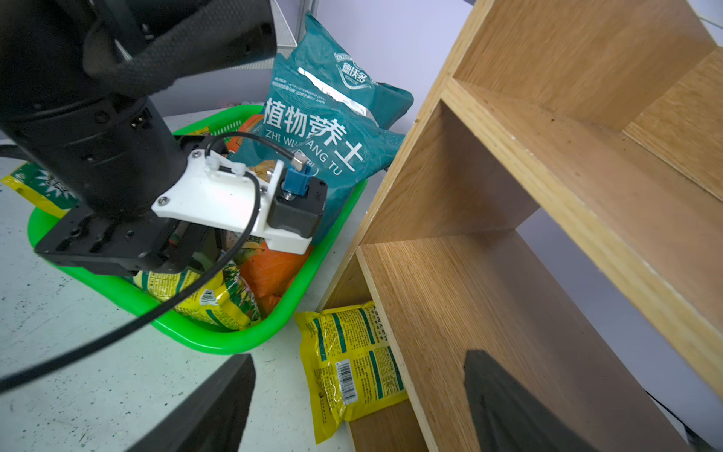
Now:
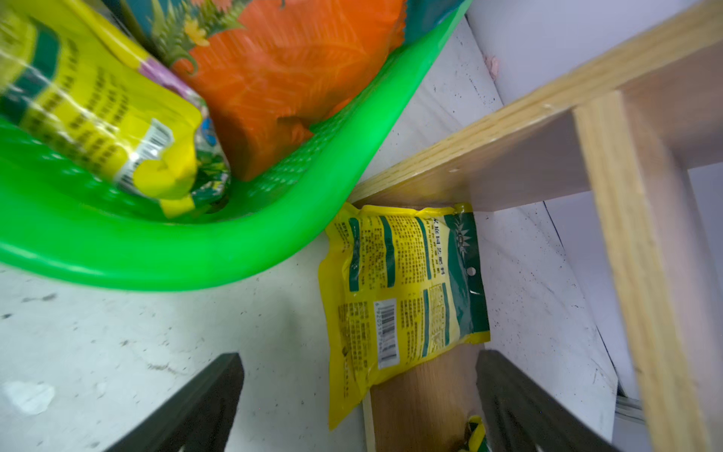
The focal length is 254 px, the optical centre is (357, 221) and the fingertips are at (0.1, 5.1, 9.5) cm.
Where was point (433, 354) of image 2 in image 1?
[391, 397]
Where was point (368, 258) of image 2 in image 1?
[328, 338]
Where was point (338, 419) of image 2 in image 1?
[322, 438]
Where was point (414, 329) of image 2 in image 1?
[365, 376]
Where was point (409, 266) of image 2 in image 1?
[354, 337]
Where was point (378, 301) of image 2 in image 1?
[338, 362]
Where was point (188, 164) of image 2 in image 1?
[236, 310]
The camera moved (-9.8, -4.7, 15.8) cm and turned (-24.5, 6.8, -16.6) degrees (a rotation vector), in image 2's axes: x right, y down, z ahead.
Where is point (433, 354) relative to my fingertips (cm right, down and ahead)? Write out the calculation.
Match in image 1: (391, 397)
Lens distortion: small
Without the rotation = (391, 397) rotated by (24.5, -6.8, 16.6) degrees = (329, 266)
Parallax in x = 329 − 433 = -104 px
Pixels from centre = 329 − 357 = -28 px
Depth = (focal length × move right − pixels from centre × move ahead) ÷ parallax = (254 × (-9.8) − (-28) × 15.8) ÷ (-104) = (-2489.2 − (-442.4)) ÷ (-104) = -2046.8 ÷ (-104) = 19.7 cm
Right of the camera ≈ 5.9 cm
Down from the camera ≈ 9.6 cm
Offset = (right, down, depth) − fingertips = (5.9, 9.6, 19.7) − (0.1, 5.1, 9.5) = (5.8, 4.5, 10.2) cm
If I closed now, would that point be between the fingertips? no
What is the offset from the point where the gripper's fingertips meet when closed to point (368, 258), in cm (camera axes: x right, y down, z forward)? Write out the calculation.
Match in image 1: (328, 338)
Lens distortion: small
Without the rotation = (328, 338) rotated by (24.5, -6.8, 16.6) degrees = (285, 208)
Parallax in x = 285 − 368 = -83 px
Pixels from centre = 285 − 357 = -72 px
Depth = (focal length × move right − pixels from centre × move ahead) ÷ parallax = (254 × (-9.8) − (-72) × 15.8) ÷ (-83) = (-2489.2 − (-1137.6)) ÷ (-83) = -1351.6 ÷ (-83) = 16.3 cm
Right of the camera ≈ 0.7 cm
Down from the camera ≈ 2.2 cm
Offset = (right, down, depth) − fingertips = (0.7, 2.2, 16.3) − (0.1, 5.1, 9.5) = (0.6, -2.9, 6.8) cm
If I closed now, would that point be between the fingertips? no
